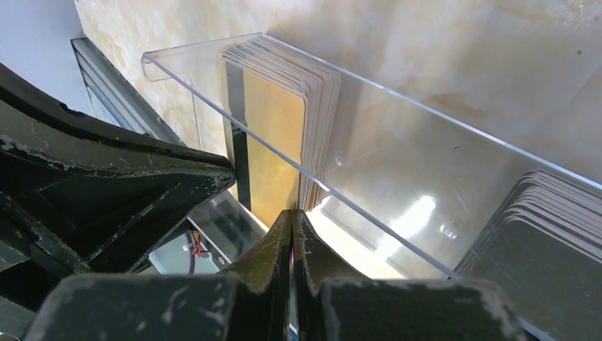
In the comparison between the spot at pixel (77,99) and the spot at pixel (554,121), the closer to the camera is the spot at pixel (554,121).
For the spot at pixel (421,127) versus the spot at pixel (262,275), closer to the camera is the spot at pixel (262,275).
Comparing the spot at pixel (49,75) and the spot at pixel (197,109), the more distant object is the spot at pixel (49,75).
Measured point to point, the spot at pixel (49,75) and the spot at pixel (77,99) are six centimetres apart.
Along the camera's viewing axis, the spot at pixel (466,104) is ten centimetres out.
